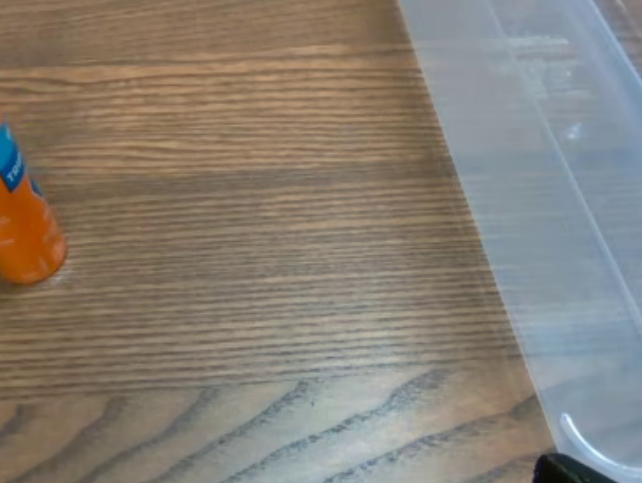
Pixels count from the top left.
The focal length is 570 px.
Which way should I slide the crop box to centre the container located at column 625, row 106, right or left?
Right

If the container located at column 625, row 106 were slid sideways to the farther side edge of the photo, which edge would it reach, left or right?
Left

